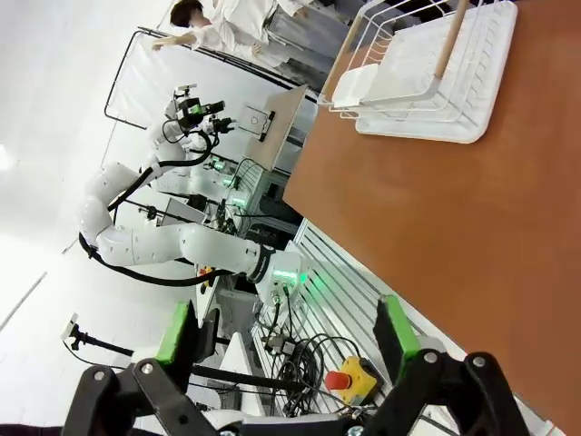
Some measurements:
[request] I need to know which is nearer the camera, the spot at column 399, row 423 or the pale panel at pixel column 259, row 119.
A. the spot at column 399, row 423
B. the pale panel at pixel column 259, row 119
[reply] A
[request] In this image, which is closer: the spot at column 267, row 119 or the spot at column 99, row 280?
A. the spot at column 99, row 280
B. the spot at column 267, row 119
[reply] B
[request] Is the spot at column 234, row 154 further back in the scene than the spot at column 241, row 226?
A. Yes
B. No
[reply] A
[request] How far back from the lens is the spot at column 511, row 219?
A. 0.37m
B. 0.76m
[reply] A
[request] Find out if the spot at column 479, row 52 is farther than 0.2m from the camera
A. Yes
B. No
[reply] A
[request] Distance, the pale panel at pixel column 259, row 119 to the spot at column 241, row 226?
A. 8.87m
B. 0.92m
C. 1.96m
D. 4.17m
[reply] B
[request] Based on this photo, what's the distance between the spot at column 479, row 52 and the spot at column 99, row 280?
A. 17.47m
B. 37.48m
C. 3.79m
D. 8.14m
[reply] C
